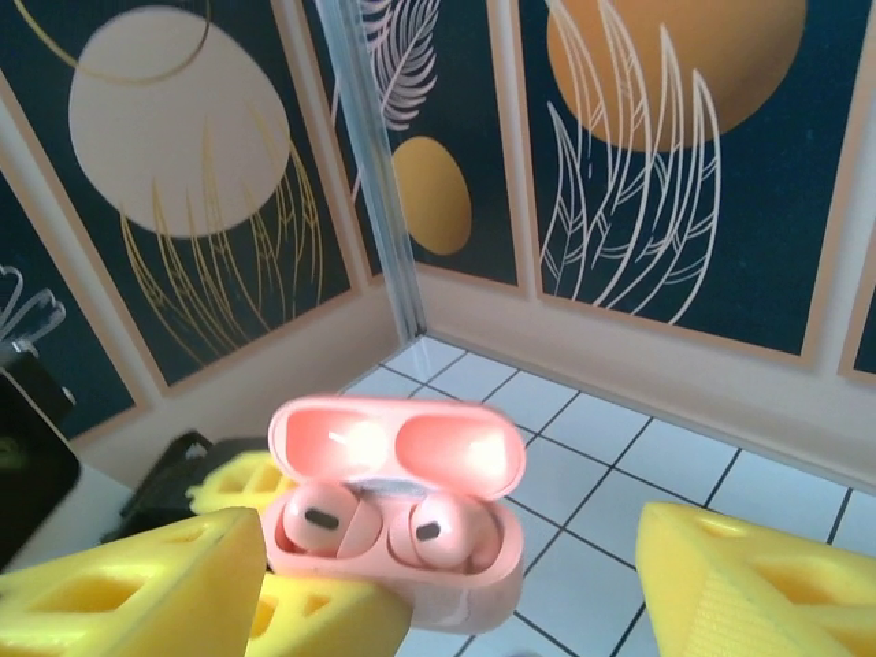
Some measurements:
With fingertips that can travel 20 millimetres in a straight line, would the gripper fail to reach the pink charging case at (397, 451)? Write 1 for yes and 0 for no. -> 1
Say right or left: where is the pink earbud at (326, 520) relative to the gripper jaws in the photo? -> left
